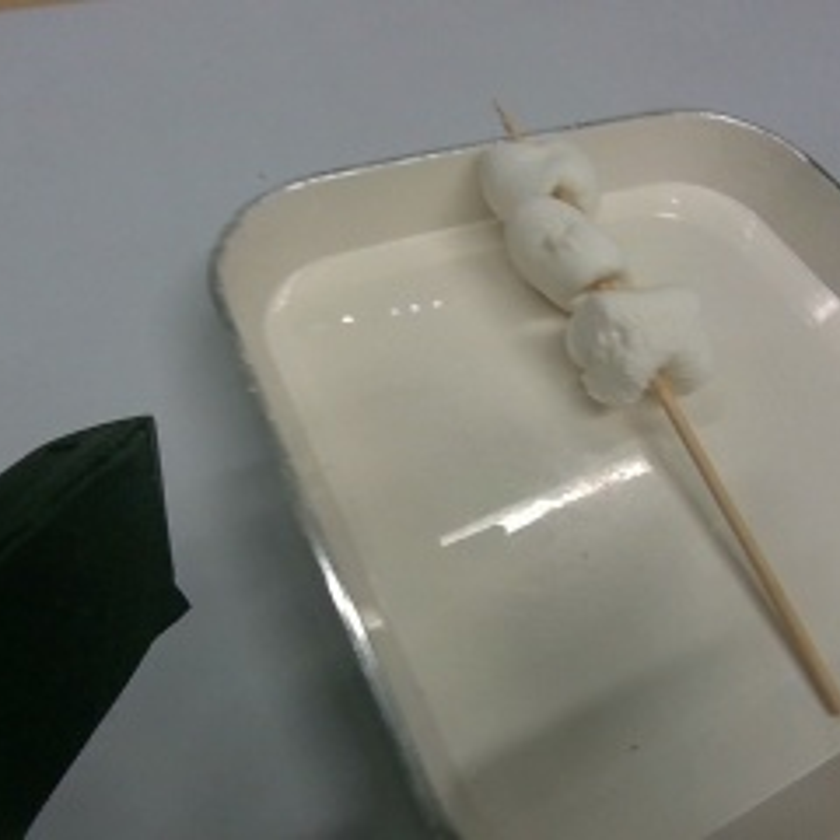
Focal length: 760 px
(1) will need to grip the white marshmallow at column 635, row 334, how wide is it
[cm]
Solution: 2.8 cm.
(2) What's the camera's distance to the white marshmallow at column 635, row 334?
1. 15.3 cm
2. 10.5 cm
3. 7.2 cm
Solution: 1.
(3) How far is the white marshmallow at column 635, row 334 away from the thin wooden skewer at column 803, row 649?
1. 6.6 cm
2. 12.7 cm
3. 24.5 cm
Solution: 1.
